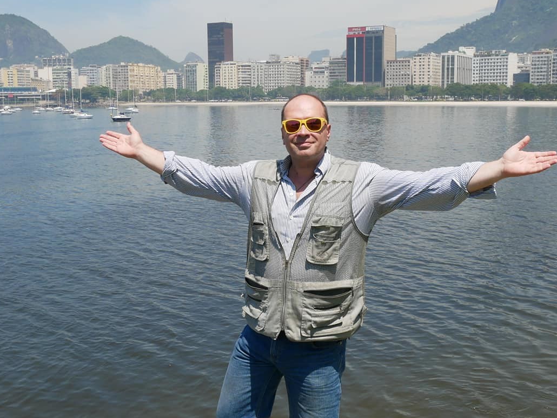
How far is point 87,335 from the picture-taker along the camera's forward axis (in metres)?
15.8

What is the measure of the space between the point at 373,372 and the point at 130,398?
16.1 ft

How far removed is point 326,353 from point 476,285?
15.8 meters

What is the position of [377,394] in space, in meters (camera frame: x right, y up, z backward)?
(1.91, -3.57, -12.57)

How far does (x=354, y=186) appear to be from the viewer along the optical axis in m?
4.37

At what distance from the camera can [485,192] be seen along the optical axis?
4.20 m

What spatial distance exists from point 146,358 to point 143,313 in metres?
2.98

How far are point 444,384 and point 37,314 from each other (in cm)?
1055

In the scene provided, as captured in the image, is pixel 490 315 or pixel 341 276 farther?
pixel 490 315

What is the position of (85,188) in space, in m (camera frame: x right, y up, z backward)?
(-12.17, 1.27, -41.87)

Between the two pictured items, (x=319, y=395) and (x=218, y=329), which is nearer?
(x=319, y=395)

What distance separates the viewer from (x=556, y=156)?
13.4ft

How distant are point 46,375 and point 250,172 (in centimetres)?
1078

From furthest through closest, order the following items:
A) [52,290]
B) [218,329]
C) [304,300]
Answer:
[52,290] > [218,329] > [304,300]

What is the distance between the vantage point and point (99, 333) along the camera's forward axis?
626 inches

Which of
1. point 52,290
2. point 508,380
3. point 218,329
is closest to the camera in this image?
point 508,380

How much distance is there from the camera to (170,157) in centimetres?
478

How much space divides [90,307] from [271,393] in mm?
13973

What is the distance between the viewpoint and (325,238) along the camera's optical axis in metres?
4.32

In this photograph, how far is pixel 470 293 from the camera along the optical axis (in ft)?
60.5

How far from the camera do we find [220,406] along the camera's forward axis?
486 cm

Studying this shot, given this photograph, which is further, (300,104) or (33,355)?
(33,355)

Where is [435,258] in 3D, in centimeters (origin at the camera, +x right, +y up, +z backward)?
(533, -168, -2228)
